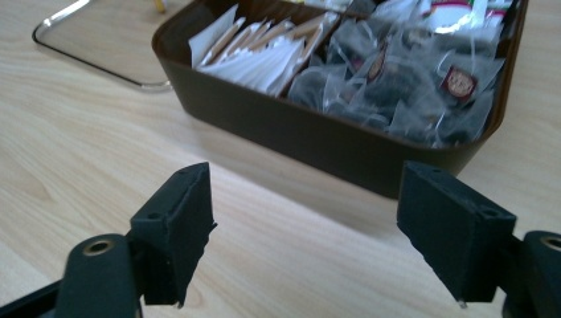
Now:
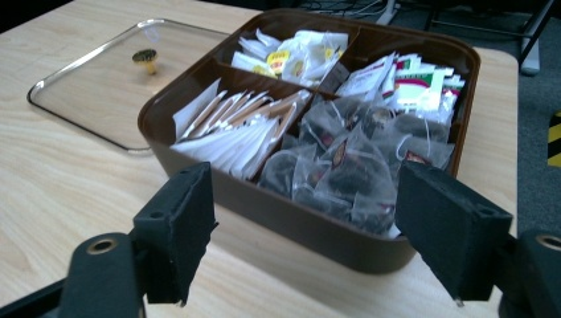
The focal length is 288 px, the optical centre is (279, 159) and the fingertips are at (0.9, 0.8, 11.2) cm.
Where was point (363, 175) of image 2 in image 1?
[403, 87]
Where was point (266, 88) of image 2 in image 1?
[288, 15]
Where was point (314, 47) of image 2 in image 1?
out of view
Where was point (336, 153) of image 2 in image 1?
[372, 66]
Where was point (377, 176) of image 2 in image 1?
[420, 89]
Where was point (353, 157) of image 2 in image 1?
[392, 68]
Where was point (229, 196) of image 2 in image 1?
[252, 122]
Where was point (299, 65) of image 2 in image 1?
out of view
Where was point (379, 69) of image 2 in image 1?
out of view
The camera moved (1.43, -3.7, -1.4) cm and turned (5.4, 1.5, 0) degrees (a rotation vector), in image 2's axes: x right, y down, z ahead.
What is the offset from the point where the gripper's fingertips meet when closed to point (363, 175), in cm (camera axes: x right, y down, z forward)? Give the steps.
Match in image 1: (403, 87)
Lens distortion: small
Corrected for the turn = (403, 87) rotated by (-5.4, -1.5, 0) degrees = (392, 116)
Shift in y = 116 - 175 = -59 px
Pixels from centre = 116 - 159 = -43 px
Depth = (focal length * move down - pixels from centre * move ahead) / shift = (288 * (-3.7) - (-43) * (-1.4)) / (-59) = (-1065.6 - 60.2) / (-59) = -1125.8 / (-59) = 19.1 cm
Right of the camera = (x - centre x) * depth / focal length = (363 - 279) * 19.1 / 288 = 5.6 cm
Down from the camera = (y - centre y) * depth / focal length = (175 - 159) * 19.1 / 288 = 1.1 cm
Offset = (right, down, depth) - fingertips = (5.6, 1.1, 19.1) - (0.9, 0.8, 11.2) = (4.7, 0.3, 7.9) cm
Would the fingertips close on that exact spot? no
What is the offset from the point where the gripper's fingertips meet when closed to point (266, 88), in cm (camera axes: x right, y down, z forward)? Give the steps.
Match in image 1: (288, 15)
Lens distortion: small
Corrected for the turn = (288, 15) rotated by (-5.4, -1.5, 0) degrees = (280, 48)
Shift in y = 48 - 88 = -40 px
Pixels from centre = 48 - 159 = -111 px
Depth = (focal length * move down - pixels from centre * move ahead) / shift = (288 * (-3.7) - (-111) * (-1.4)) / (-40) = (-1065.6 - 155.4) / (-40) = -1221 / (-40) = 30.5 cm
Right of the camera = (x - centre x) * depth / focal length = (266 - 279) * 30.5 / 288 = -1.4 cm
Down from the camera = (y - centre y) * depth / focal length = (88 - 159) * 30.5 / 288 = -7.5 cm
Offset = (right, down, depth) - fingertips = (-1.4, -7.5, 30.5) - (0.9, 0.8, 11.2) = (-2.3, -8.3, 19.3) cm
Would the fingertips close on that exact spot? no
